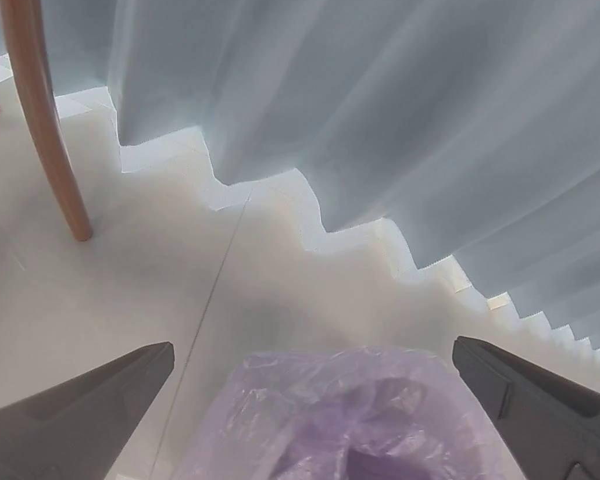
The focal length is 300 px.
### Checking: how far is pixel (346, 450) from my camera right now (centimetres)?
16.5 centimetres

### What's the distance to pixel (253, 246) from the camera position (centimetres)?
47.9 centimetres

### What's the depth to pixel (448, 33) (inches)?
10.6 inches

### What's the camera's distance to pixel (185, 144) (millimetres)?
497 millimetres

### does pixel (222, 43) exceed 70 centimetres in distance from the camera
No

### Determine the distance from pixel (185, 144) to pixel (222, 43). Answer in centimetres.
20.2 centimetres

